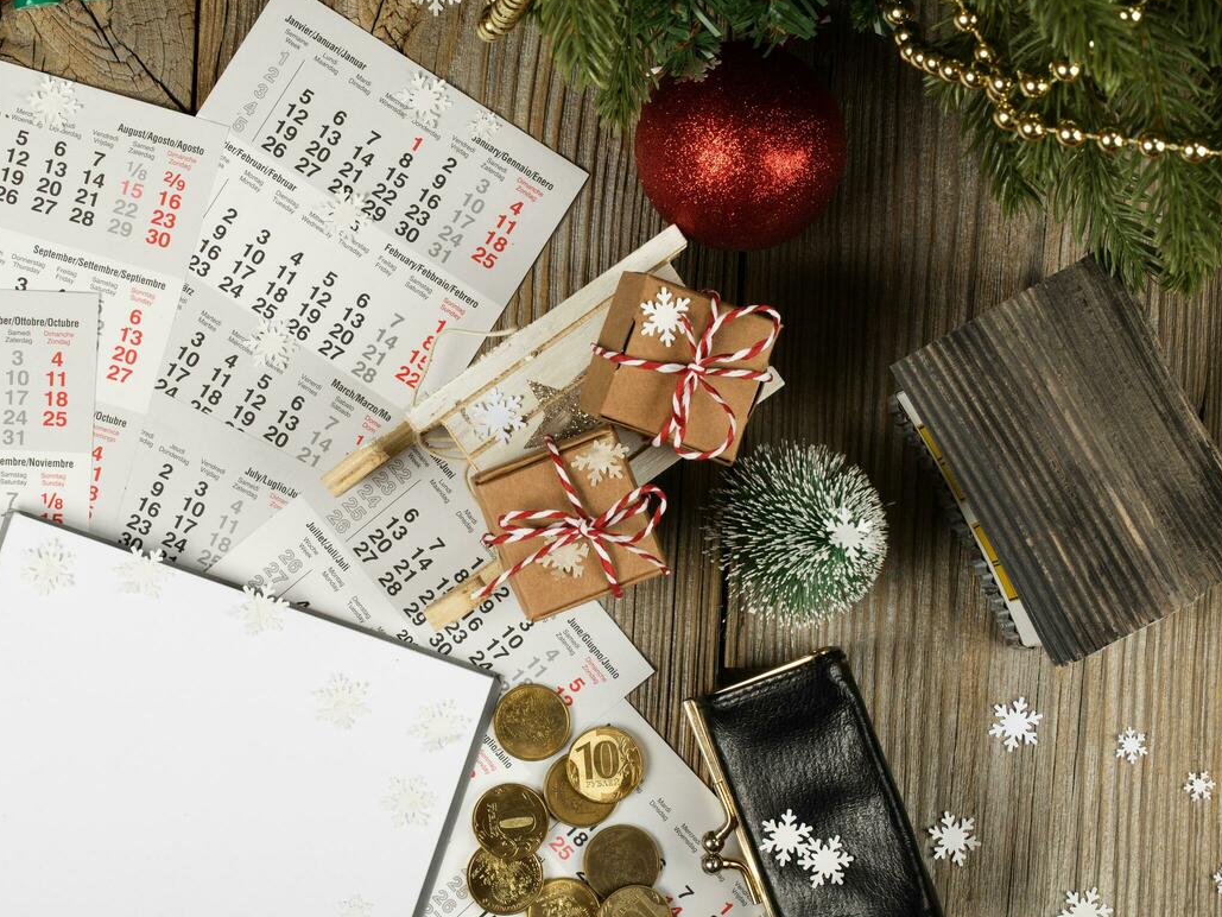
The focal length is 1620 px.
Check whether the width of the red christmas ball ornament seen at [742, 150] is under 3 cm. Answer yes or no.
No
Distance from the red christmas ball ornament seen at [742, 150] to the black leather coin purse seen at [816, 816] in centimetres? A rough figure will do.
19 cm
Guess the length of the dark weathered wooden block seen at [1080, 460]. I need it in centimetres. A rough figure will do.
10 cm
